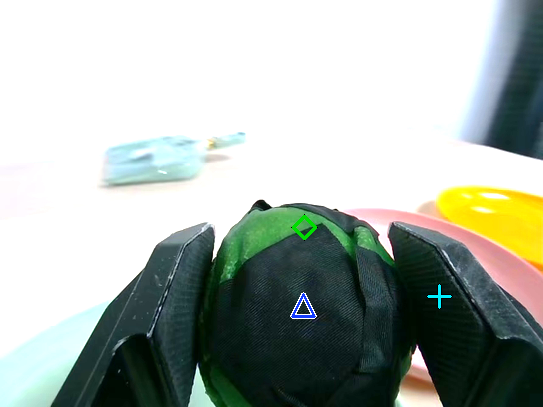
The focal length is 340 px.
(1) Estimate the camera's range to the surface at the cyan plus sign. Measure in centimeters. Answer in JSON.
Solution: {"estimate_cm": 7.2}
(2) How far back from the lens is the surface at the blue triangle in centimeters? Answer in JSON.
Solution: {"estimate_cm": 7.1}
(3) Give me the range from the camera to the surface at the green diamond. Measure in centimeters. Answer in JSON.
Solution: {"estimate_cm": 8.3}
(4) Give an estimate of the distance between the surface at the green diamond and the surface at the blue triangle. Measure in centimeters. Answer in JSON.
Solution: {"estimate_cm": 2.0}
